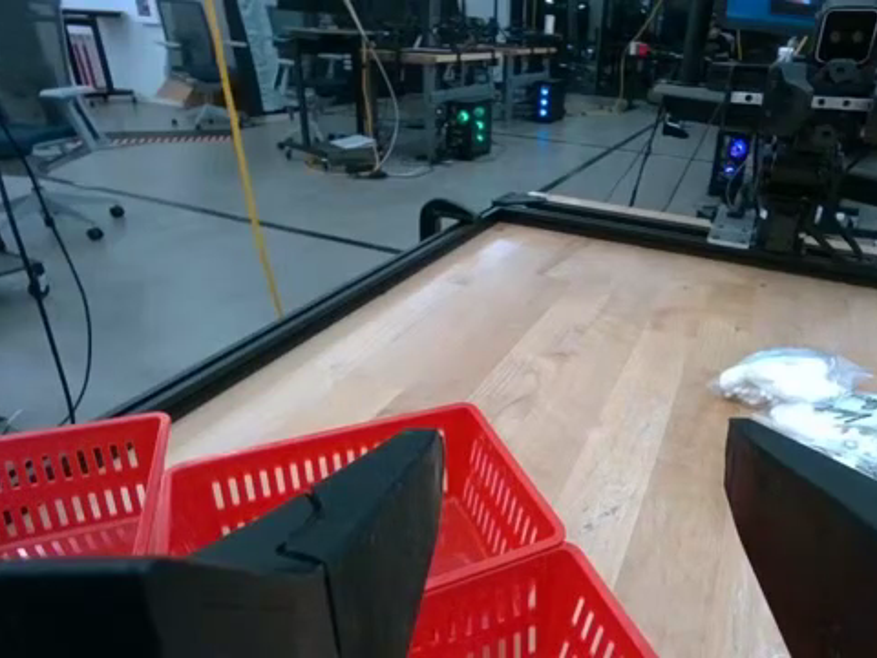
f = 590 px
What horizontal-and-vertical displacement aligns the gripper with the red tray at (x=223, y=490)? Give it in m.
0.16 to the left / 0.11 down
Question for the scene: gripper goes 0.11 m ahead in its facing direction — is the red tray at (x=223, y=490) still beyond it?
yes
